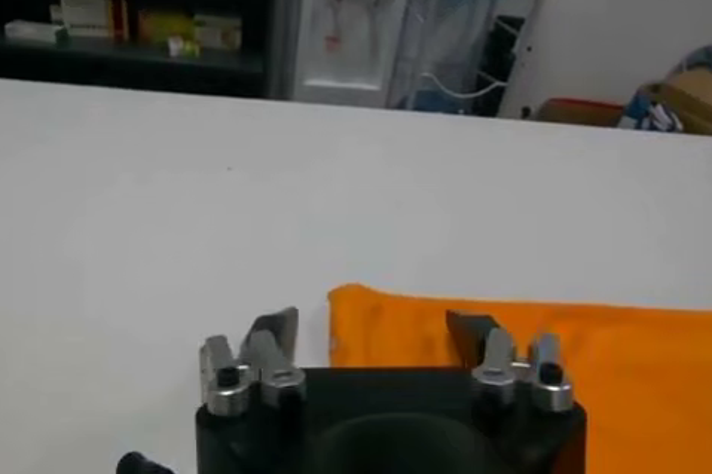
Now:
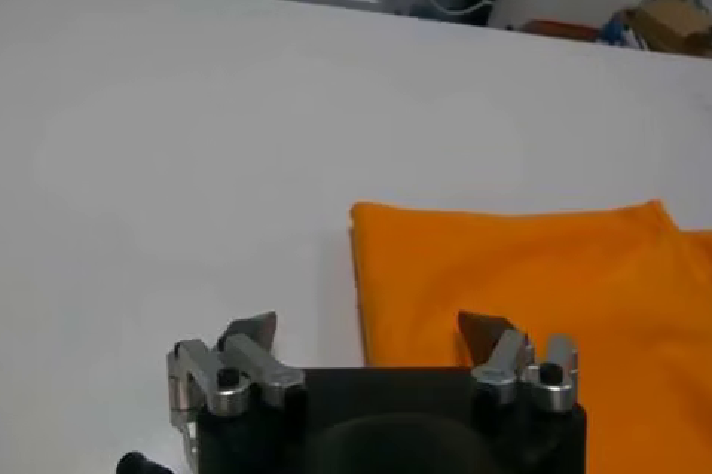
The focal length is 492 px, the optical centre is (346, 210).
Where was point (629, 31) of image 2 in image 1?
[657, 107]
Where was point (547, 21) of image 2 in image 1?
[566, 99]
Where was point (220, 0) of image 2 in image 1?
[116, 100]
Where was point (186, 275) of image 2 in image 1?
out of view
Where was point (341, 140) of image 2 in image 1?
[214, 329]
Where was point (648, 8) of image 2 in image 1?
[675, 81]
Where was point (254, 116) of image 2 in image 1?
[72, 290]
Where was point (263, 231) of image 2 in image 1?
out of view
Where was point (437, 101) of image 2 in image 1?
[402, 236]
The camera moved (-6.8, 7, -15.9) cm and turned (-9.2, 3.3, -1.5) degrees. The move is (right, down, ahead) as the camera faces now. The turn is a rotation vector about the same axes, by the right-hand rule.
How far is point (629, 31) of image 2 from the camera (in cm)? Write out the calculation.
Same point in image 1: (657, 107)
Lens distortion: small
Corrected for the turn = (657, 107) rotated by (9.2, -3.3, 1.5) degrees = (635, 34)
Parallax in x = 635 - 629 = 6 px, too small to triangulate
Depth by eye ≈ 194.9 cm
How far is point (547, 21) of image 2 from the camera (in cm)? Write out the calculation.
Same point in image 1: (566, 99)
Lens distortion: small
Corrected for the turn = (566, 99) rotated by (9.2, -3.3, 1.5) degrees = (547, 22)
Parallax in y = 22 - 21 = 1 px, too small to triangulate
Depth by eye ≈ 213.6 cm
